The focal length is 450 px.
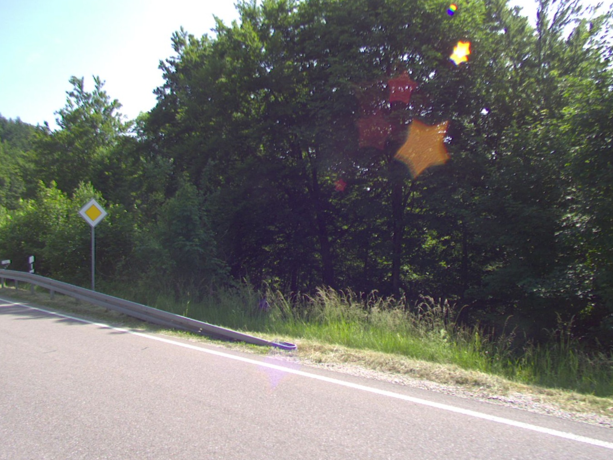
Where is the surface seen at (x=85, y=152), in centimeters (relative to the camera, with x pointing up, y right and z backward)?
(890, -2619, -5304)

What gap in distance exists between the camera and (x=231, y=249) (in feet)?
84.5

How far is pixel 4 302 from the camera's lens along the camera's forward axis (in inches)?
525

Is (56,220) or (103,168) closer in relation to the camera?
(56,220)

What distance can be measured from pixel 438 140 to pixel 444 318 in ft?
32.9

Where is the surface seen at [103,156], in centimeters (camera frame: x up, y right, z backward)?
(806, -2293, -5068)

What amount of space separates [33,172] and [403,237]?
50820 millimetres

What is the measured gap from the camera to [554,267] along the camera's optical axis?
43.1ft

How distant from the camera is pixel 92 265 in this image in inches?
712

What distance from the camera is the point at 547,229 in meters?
12.0

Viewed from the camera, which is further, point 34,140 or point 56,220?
point 34,140

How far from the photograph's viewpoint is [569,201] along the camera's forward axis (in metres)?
13.8

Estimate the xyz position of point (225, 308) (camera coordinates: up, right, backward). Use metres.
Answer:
(-2.11, -2.24, -12.48)

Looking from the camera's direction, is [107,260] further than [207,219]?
Yes

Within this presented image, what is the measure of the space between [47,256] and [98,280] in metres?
5.05

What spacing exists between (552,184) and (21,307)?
592 inches

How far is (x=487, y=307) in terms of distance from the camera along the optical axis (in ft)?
60.5

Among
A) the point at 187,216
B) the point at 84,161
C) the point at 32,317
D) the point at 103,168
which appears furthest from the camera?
the point at 84,161

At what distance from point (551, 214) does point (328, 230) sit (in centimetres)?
1572

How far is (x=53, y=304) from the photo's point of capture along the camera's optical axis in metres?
12.5

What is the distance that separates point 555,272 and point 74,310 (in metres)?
12.3

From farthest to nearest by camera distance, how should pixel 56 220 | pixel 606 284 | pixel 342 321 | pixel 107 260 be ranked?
1. pixel 342 321
2. pixel 56 220
3. pixel 107 260
4. pixel 606 284

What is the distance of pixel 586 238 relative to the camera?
34.9ft
